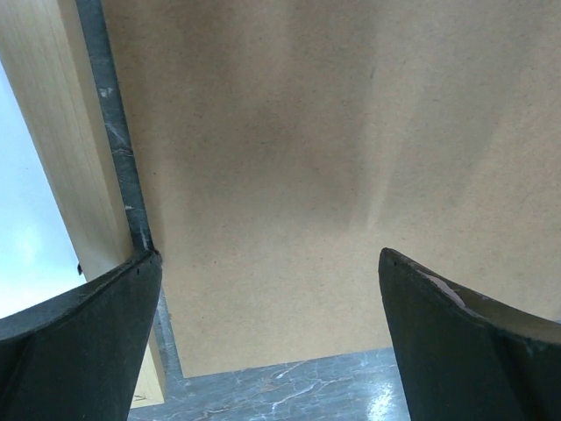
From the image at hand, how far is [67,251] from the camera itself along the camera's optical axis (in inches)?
5.42

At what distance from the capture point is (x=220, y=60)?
0.346 ft

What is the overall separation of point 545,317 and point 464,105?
0.660 ft

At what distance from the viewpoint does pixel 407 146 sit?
0.140 meters

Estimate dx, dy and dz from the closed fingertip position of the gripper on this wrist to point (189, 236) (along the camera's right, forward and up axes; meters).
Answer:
(-0.030, -0.003, 0.009)

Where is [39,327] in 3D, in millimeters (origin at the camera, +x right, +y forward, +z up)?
(-49, 75, -24)

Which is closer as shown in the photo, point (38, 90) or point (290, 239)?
point (38, 90)

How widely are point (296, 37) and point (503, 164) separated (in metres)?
0.103

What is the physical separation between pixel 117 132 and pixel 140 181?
1.9cm

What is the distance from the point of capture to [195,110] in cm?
11.3

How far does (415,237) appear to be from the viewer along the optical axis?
17.4 cm

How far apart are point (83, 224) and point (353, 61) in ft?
0.341

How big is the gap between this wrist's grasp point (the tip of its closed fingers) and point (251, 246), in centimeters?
1.1

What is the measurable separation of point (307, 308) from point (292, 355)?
1.85 inches

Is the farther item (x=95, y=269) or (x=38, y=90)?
(x=95, y=269)

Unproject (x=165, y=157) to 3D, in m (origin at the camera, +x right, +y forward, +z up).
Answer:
(-0.037, 0.122, 0.017)

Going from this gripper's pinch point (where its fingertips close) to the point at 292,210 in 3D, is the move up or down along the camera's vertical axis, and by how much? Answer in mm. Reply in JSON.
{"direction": "up", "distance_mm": 19}

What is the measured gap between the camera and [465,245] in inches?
7.30

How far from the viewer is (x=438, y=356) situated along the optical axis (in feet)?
0.313

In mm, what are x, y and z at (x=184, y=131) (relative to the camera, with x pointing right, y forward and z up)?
(-30, 117, 25)

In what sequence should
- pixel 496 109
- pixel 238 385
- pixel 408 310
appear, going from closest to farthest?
1. pixel 408 310
2. pixel 496 109
3. pixel 238 385

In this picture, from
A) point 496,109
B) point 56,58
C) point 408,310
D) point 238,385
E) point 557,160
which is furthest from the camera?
point 238,385

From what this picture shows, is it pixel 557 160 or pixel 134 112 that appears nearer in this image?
pixel 134 112

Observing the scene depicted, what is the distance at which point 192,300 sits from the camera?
172 millimetres

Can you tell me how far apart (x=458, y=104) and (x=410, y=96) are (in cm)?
1.9

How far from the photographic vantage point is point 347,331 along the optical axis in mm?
217

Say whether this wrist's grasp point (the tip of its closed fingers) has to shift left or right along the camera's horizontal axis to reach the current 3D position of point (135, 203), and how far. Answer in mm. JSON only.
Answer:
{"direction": "left", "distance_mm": 46}
